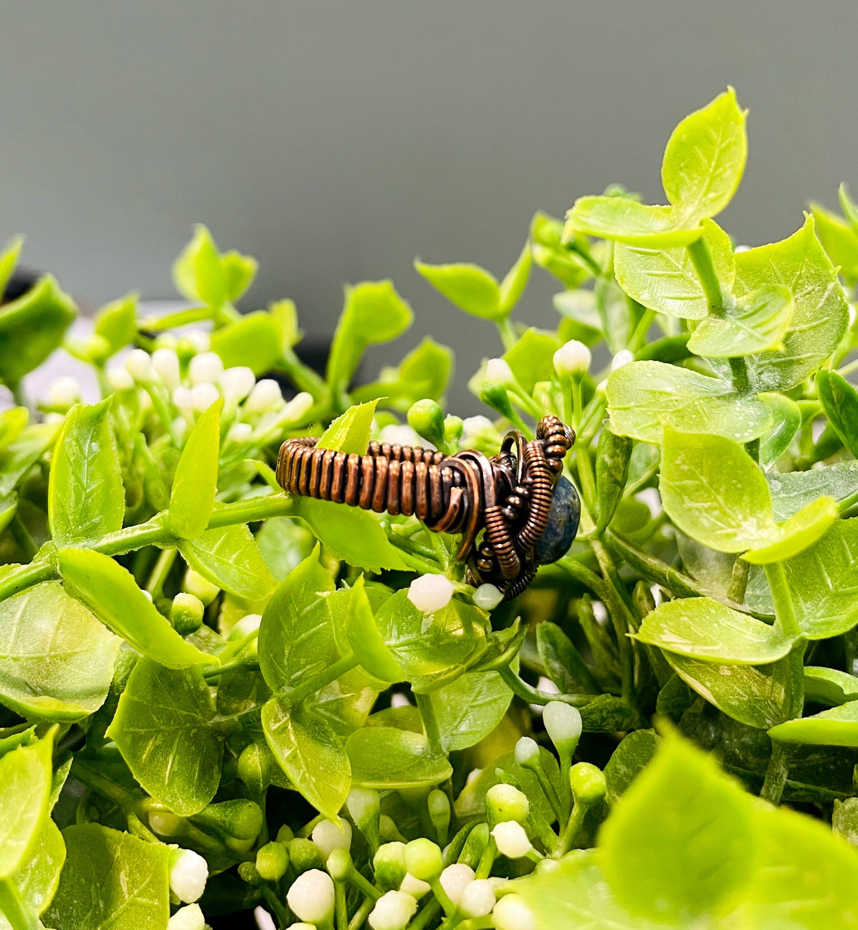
Prompt: Tell me the distance from the viewpoint to the light green leaf at x=807, y=306. Report lengths in millimeters.
Response: Estimated at 117mm.

Prompt: Find the depth of the copper wire swirl. Report lengths in millimeters.
Response: Maybe 113mm.

Prompt: what is the distance from camera to the pointed green leaf at x=713, y=632 minus the distance to the green leaf at x=678, y=839
Report lengths in millimeters.
Response: The gap is 26mm.

Prompt: Depth reading at the blue sodalite gemstone, in millimeters?
Response: Somewhere near 117mm.

